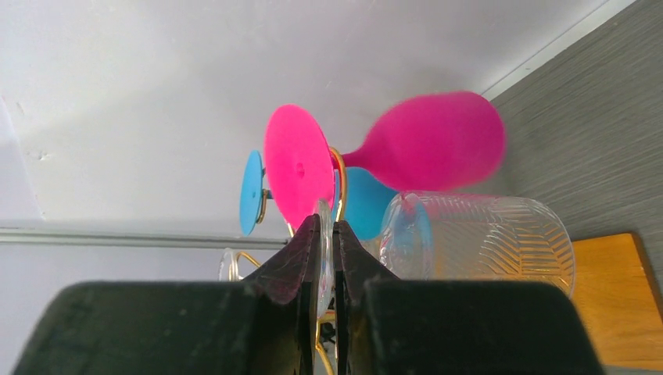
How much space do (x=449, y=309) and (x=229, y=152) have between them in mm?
591

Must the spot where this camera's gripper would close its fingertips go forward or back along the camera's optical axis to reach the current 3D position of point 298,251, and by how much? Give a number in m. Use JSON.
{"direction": "back", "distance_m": 0.047}

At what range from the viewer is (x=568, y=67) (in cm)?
40.2

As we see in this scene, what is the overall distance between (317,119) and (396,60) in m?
0.153

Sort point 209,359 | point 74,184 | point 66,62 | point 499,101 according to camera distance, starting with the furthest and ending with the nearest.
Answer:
1. point 74,184
2. point 499,101
3. point 66,62
4. point 209,359

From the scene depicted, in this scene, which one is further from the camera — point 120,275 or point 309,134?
point 120,275

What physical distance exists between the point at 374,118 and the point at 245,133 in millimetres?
210

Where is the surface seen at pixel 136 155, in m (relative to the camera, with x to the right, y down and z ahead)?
(-0.328, -0.054, 0.559)

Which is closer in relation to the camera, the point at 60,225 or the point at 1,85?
the point at 1,85

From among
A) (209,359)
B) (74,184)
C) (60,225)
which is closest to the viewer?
(209,359)

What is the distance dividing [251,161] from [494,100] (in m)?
0.368

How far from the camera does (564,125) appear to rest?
0.398m

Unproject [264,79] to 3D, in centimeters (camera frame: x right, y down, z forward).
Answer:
(-9.0, -14.2, 43.9)

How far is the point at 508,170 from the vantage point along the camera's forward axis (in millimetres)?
452

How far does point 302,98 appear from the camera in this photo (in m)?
0.483

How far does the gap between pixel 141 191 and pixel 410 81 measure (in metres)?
0.550

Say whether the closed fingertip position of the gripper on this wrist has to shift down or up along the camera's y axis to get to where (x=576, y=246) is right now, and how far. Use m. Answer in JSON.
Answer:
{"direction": "down", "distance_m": 0.045}

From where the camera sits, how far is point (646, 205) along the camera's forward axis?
0.326 meters

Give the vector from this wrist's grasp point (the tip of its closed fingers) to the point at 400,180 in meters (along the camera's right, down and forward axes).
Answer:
(0.052, -0.023, 0.097)

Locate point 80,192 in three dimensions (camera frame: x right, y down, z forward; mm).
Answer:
(-488, 8, 643)

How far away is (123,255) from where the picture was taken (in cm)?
84.8

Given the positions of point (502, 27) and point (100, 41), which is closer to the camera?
point (100, 41)

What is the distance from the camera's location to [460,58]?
1.467ft

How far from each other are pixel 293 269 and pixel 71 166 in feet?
2.102

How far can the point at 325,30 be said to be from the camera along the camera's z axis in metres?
0.382

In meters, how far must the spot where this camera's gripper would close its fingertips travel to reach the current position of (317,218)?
0.009

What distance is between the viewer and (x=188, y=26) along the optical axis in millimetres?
356
